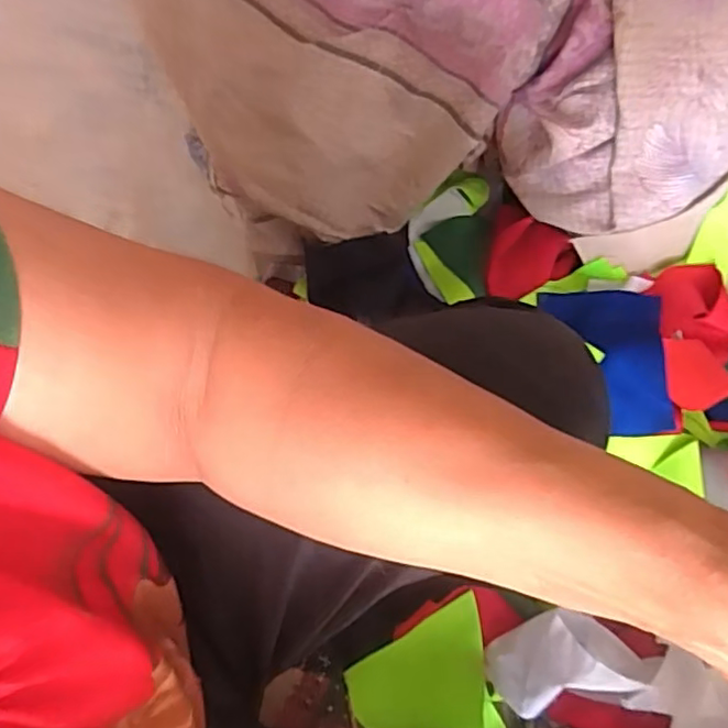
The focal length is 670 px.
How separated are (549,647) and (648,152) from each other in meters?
0.399

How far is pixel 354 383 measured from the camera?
0.229 meters

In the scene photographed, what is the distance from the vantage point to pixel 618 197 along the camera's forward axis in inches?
19.97

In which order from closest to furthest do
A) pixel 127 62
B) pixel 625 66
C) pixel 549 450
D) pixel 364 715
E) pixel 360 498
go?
pixel 549 450
pixel 360 498
pixel 625 66
pixel 364 715
pixel 127 62

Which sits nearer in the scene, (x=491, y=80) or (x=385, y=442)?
(x=385, y=442)

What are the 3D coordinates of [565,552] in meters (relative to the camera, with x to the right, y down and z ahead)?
(0.062, 0.057, 0.197)

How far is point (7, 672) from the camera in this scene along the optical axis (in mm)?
213

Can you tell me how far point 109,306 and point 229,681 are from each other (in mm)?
229

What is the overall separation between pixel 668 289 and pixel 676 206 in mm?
95

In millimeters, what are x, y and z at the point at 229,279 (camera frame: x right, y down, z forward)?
(-50, -32, 259)

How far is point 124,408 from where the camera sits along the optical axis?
23.1 centimetres

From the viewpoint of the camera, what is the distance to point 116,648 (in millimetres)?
253

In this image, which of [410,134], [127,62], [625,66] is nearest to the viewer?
[625,66]

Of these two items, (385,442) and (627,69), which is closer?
(385,442)

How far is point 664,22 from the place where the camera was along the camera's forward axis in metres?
0.445

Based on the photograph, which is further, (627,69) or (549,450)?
(627,69)

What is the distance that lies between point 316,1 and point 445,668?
1.807 ft

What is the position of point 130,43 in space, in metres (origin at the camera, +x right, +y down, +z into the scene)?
(-0.327, -0.455, 0.987)

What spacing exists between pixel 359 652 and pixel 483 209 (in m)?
0.434

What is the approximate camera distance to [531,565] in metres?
0.209

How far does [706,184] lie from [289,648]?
0.470 meters

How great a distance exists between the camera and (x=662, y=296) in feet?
1.912

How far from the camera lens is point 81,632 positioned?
237 mm
